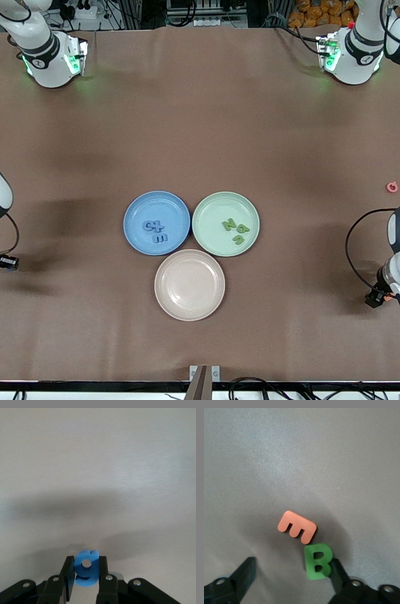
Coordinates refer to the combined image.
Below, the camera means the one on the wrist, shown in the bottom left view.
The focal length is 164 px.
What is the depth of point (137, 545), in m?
0.190
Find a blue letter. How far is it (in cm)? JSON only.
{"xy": [86, 568], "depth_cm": 14.3}
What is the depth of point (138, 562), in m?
0.192
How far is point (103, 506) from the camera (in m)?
0.187
